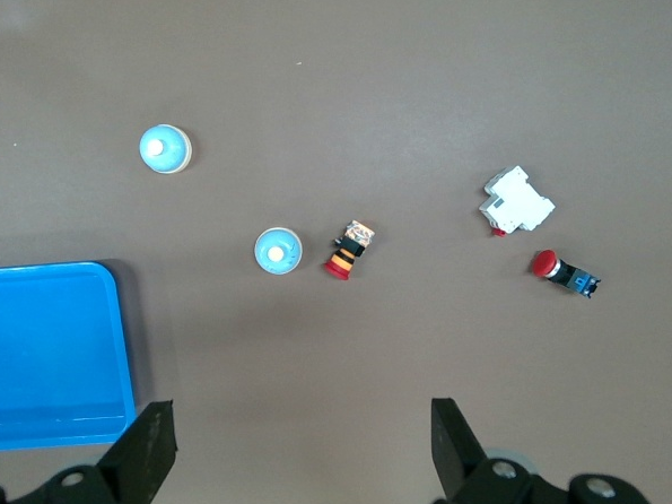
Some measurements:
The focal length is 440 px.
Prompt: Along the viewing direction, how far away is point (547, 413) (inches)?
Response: ~25 inches

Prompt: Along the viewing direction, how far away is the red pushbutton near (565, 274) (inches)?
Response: ~22 inches

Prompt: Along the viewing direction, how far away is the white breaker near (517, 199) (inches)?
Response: ~22 inches

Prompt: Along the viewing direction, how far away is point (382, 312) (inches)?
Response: ~24 inches

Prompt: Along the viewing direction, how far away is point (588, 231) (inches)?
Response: ~23 inches

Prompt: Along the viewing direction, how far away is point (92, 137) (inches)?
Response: ~23 inches

